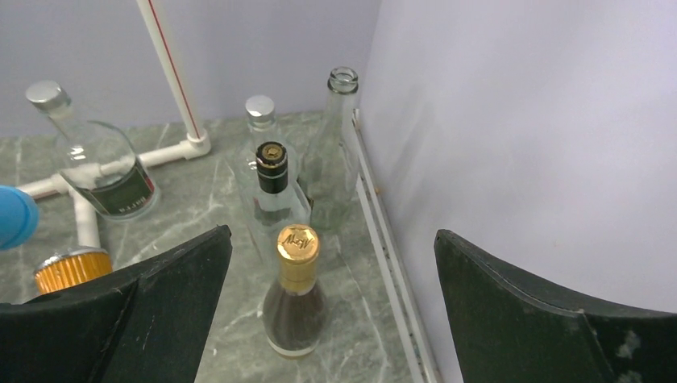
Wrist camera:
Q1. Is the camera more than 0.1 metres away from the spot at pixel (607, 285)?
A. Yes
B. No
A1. A

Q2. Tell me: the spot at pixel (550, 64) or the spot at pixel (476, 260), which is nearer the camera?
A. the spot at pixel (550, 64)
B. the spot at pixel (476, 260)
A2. B

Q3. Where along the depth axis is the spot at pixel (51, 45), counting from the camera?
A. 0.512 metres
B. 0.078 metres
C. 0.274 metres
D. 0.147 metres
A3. A

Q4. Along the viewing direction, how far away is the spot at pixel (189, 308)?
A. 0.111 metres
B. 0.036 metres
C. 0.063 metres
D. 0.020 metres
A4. A

